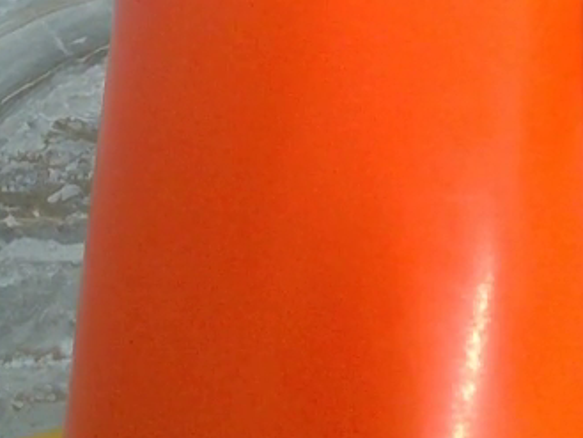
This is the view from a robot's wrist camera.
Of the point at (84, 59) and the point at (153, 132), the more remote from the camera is the point at (84, 59).
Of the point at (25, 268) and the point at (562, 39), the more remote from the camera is the point at (25, 268).
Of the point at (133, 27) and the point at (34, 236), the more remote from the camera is the point at (34, 236).
